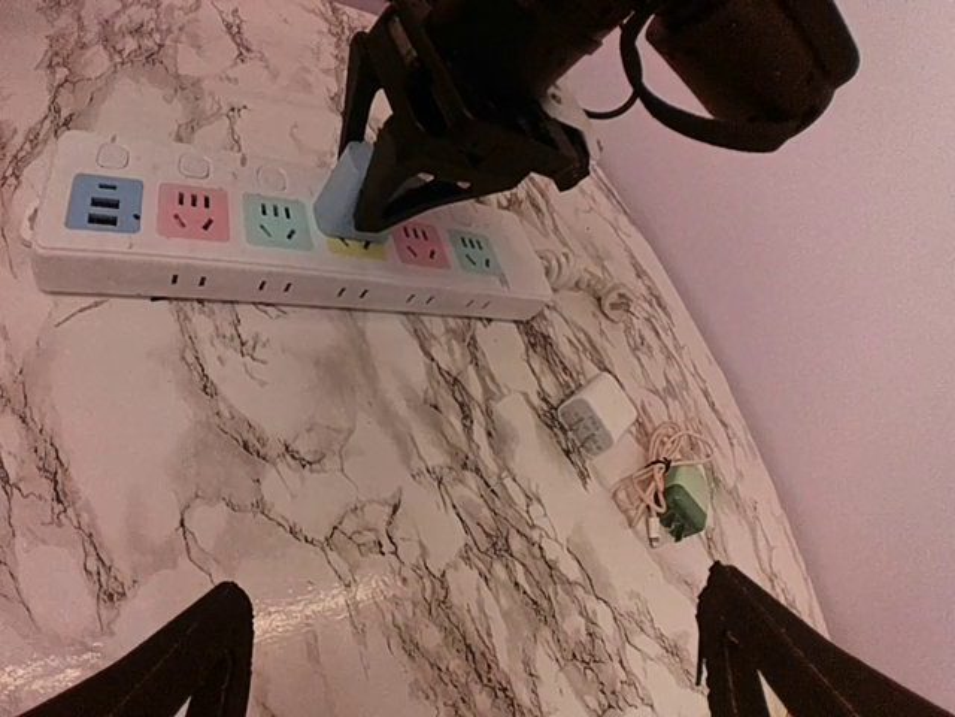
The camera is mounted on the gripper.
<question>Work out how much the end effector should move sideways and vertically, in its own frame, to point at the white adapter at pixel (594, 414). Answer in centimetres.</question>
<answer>Right: 8.0 cm, down: 8.2 cm.</answer>
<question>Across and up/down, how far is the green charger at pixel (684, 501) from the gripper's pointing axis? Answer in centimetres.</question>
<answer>Right: 15.0 cm, down: 14.4 cm.</answer>
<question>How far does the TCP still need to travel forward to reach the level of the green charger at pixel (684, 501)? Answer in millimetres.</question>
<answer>183 mm.</answer>
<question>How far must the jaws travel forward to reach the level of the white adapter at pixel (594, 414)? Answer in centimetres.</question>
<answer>20.1 cm.</answer>
